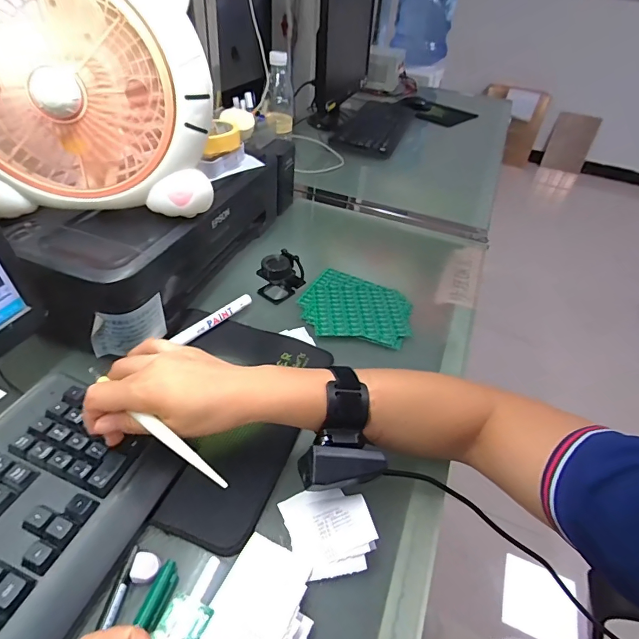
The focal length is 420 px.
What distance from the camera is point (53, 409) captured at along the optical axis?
0.380 metres

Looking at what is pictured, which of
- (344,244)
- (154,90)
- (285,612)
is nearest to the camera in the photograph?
(285,612)

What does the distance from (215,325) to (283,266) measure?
0.122 metres

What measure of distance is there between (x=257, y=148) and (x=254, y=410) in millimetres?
503

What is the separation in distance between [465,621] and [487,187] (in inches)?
30.40

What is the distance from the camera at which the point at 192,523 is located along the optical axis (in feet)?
1.150

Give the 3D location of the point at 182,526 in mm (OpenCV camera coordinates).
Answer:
(-113, 170, 349)

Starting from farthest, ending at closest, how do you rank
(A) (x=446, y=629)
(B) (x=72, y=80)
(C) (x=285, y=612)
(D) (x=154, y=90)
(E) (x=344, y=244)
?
(E) (x=344, y=244), (A) (x=446, y=629), (D) (x=154, y=90), (B) (x=72, y=80), (C) (x=285, y=612)

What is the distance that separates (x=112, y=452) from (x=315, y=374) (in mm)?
186

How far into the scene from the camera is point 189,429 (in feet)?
1.050

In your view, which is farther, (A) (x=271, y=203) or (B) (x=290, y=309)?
(A) (x=271, y=203)

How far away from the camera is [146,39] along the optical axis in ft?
1.228

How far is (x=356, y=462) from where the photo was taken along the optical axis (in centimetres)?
34.4

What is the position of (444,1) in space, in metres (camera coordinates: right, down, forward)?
(0.470, -1.197, 1.596)

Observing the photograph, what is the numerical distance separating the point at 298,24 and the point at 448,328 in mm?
1438

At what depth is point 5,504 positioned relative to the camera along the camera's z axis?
0.320m

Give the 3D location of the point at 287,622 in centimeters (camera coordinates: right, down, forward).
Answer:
(-2.2, 20.8, 29.1)

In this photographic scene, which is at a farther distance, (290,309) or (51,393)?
(290,309)

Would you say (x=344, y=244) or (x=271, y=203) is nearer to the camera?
(x=271, y=203)

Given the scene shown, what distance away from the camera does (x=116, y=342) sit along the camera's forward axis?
0.453 m

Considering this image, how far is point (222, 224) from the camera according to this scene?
1.832 feet

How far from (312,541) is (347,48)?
1368mm

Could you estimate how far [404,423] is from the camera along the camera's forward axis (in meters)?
0.364
